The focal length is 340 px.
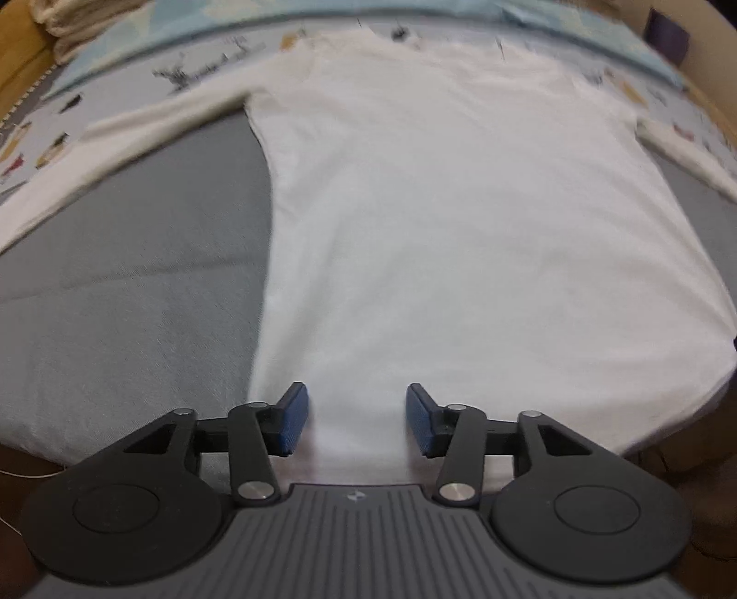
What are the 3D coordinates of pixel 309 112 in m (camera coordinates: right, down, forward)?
(-0.045, -0.184, 0.283)

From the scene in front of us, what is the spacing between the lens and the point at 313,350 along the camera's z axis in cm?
17.9

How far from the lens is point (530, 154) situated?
0.261 metres

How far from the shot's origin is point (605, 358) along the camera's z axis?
174 millimetres

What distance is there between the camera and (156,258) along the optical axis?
0.208 metres

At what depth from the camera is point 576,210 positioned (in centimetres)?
23.1

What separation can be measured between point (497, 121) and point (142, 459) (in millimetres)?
364

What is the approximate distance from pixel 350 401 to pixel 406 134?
223 mm

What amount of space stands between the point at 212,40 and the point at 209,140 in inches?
14.74

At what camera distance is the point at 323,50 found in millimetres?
343

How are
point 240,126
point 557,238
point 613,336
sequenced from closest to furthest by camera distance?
1. point 613,336
2. point 557,238
3. point 240,126

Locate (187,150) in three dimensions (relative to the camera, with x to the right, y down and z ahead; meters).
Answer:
(-0.157, -0.145, 0.265)

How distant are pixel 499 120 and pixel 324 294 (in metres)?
0.259

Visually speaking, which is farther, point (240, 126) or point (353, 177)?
point (240, 126)

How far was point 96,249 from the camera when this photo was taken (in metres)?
0.215

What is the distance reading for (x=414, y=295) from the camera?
19.4cm

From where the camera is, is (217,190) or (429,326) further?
(217,190)

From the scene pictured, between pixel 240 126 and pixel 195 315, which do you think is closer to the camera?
pixel 195 315

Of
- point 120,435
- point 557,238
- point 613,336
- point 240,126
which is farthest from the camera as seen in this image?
point 240,126

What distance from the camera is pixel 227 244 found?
213 millimetres

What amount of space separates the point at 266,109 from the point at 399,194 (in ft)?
0.578

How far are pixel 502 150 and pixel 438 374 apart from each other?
212 mm

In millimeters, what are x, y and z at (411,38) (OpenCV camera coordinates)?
(83, -413, 402)
